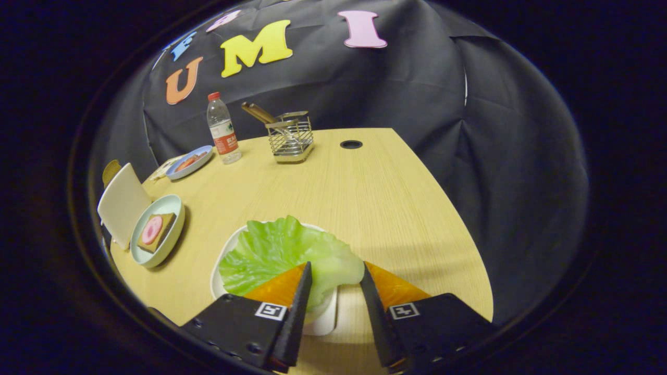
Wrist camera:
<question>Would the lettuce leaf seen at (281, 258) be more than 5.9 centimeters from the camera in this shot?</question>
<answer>Yep.</answer>
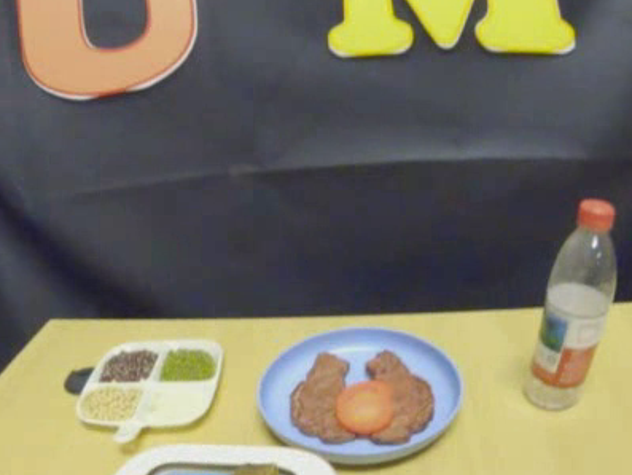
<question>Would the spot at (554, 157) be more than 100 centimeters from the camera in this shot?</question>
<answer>Nope.</answer>
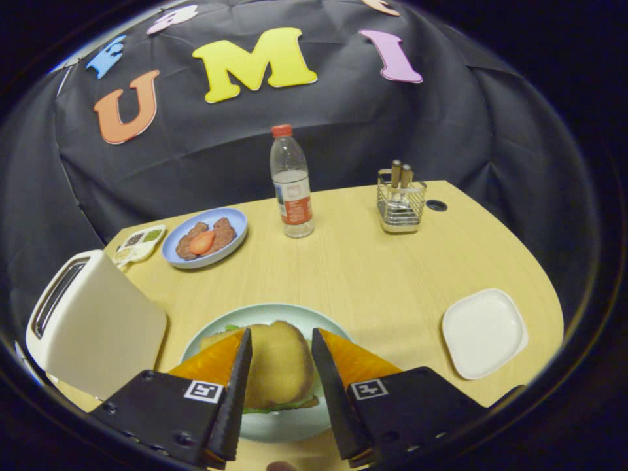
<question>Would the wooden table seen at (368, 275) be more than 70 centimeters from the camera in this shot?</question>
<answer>Nope.</answer>
